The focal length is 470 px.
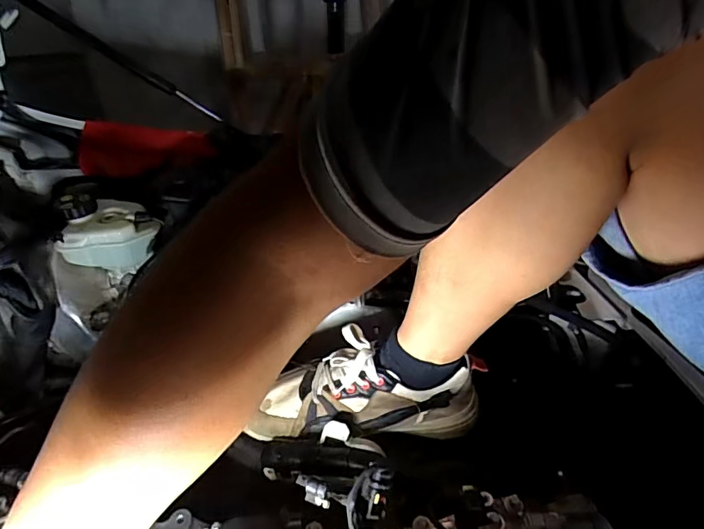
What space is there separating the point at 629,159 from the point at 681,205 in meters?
0.048

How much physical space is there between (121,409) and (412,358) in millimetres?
312

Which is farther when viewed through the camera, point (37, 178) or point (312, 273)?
point (37, 178)

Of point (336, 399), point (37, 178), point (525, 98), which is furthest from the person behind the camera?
point (37, 178)

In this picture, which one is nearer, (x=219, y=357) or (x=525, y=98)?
(x=525, y=98)

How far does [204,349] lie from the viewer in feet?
0.630

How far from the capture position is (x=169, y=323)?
0.189 metres

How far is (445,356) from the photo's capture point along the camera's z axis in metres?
0.463

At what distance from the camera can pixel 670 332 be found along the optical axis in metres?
0.345

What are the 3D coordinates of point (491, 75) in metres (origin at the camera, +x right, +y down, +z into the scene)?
(0.046, -0.062, 0.157)

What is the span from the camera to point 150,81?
0.851 metres

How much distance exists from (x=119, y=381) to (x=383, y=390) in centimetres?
32.5

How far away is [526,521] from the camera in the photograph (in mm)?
380

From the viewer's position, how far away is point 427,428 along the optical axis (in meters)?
0.516

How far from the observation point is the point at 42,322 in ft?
1.923

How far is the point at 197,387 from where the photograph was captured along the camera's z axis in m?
0.195

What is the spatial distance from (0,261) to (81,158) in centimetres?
49.0

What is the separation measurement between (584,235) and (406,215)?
18.3 cm

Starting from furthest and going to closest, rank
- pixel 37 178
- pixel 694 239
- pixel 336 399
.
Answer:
pixel 37 178 → pixel 336 399 → pixel 694 239

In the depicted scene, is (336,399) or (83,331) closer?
(336,399)

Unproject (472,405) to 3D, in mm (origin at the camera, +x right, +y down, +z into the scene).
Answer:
(136, 159, 533)

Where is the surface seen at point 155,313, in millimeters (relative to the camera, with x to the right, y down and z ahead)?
(-79, 20, 190)
